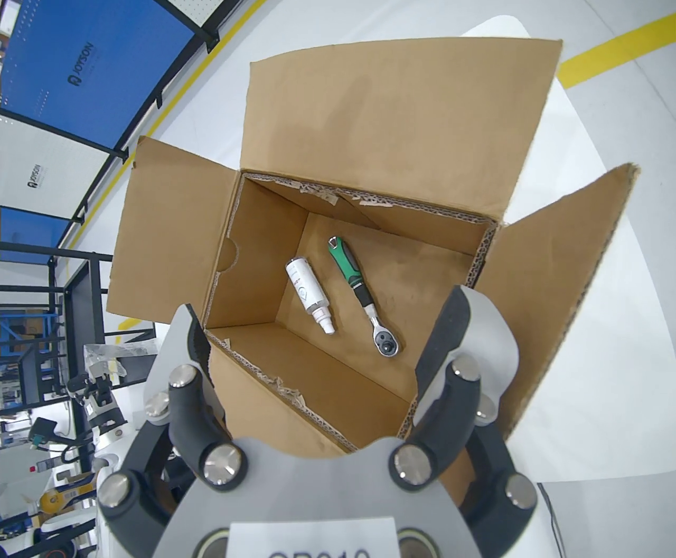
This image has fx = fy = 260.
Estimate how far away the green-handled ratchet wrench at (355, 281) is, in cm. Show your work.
True span ~ 19.2 cm
Edge pixels: (333, 237), (392, 356)
Apparent span = sqrt((392 - 333)**2 + (356 - 237)**2) = 133 px
Depth = focal length * true span / apparent span = 260 * 19.2 / 133 = 37.5 cm
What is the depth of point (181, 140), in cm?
194.7
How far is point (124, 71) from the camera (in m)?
1.780
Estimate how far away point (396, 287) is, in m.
0.367
